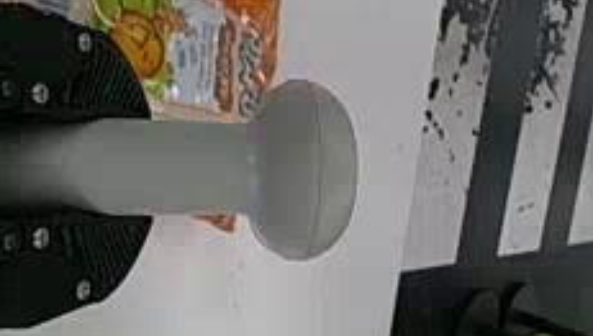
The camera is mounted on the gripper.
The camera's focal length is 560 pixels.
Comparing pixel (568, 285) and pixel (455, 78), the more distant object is pixel (568, 285).
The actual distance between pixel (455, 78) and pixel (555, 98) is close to 81 centimetres.
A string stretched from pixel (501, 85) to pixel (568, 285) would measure 144 centimetres.
